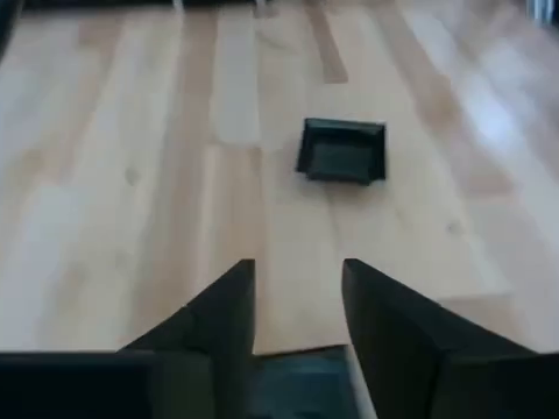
Query: Is the spot at pixel (12, 286) in front of the spot at pixel (298, 99), as seen from the camera?
Result: Yes.
Query: Is the spot at pixel (204, 196) in front of the spot at pixel (317, 48), as seen from the camera?
Result: Yes.
Query: Is the spot at pixel (105, 108) in front of the spot at pixel (134, 54), as seen from the camera?
Result: Yes.
Query: What's the camera depth reading for the spot at pixel (365, 105) in metres?
Result: Around 0.337 m.
Query: How much distance lies between the spot at pixel (365, 105) and the spot at pixel (12, 286), point to point in metres?
Result: Around 0.301 m.
Query: What distance separates the spot at pixel (298, 99) from the spot at pixel (134, 54) in metres?
Result: Around 0.206 m.
